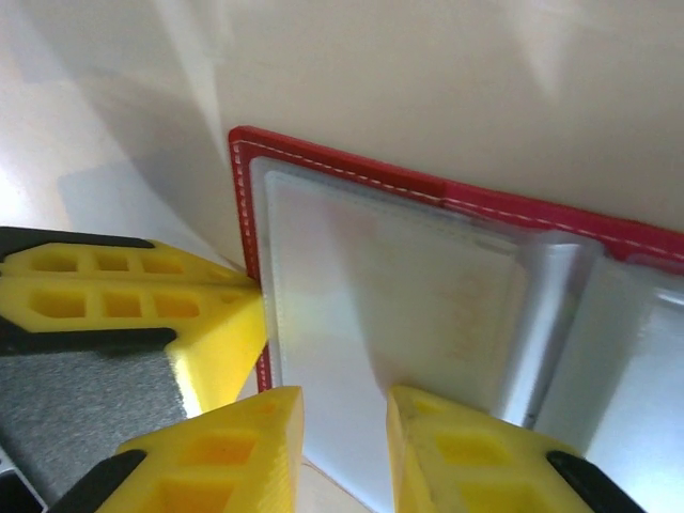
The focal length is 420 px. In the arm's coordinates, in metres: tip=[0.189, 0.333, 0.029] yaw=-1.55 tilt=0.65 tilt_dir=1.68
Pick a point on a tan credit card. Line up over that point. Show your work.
Tan credit card: at (428, 305)
Where the gripper would land: (367, 384)
Gap right in the picture ≈ 0.013 m
Gap up in the picture ≈ 0.029 m
Picture right, in the arm's axes = (cos(yaw), sin(yaw)) = (cos(-1.55), sin(-1.55)) = (0.021, -1.000)
Picture up, in the arm's axes = (-sin(yaw), cos(yaw)) = (1.000, 0.021)
Move = gap right · picture right + gap up · picture up = 0.013 · (0.021, -1.000) + 0.029 · (1.000, 0.021) = (0.029, -0.012) m
Goal = tip + move = (0.189, 0.333) + (0.029, -0.012) = (0.218, 0.321) m
Distance to move = √(0.029² + (-0.012)²) = 0.031 m
Lined up to begin with (within 0.02 m)? 0.031 ≥ 0.02, so no
